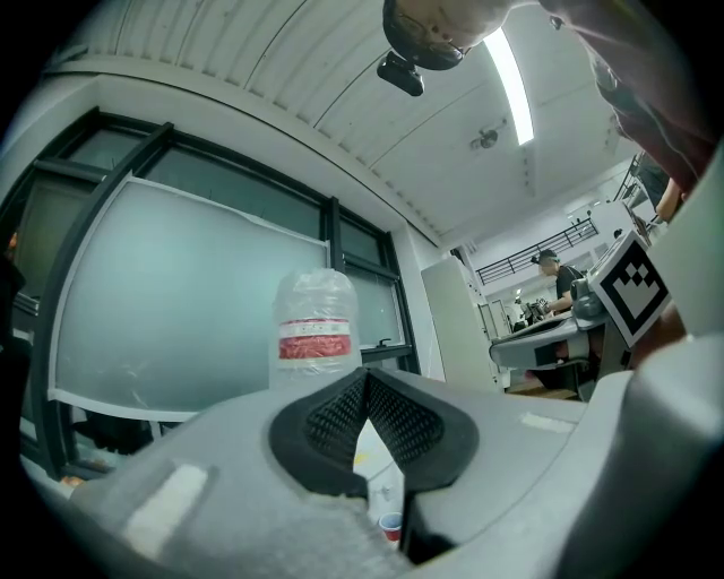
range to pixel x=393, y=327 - 171.8 centimeters
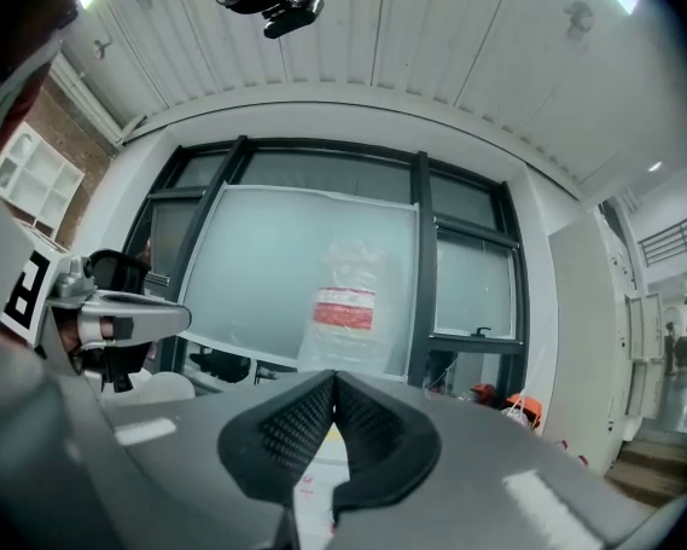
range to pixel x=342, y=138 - 140.1 centimeters
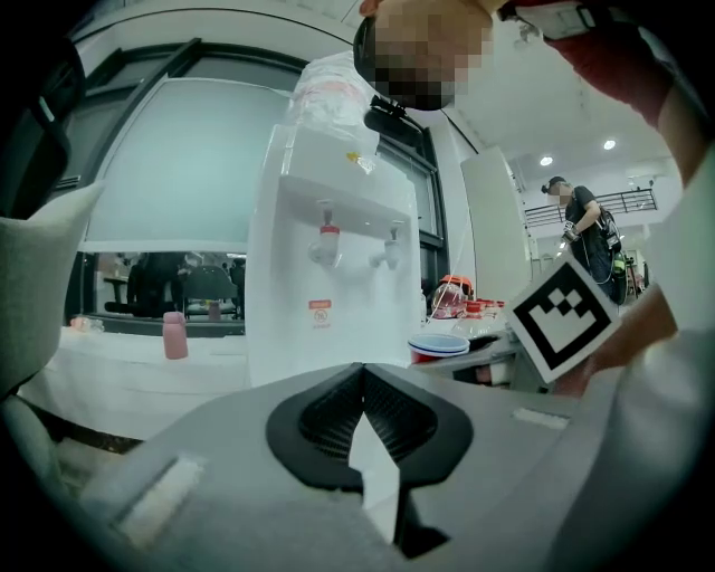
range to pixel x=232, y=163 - 64.9 centimeters
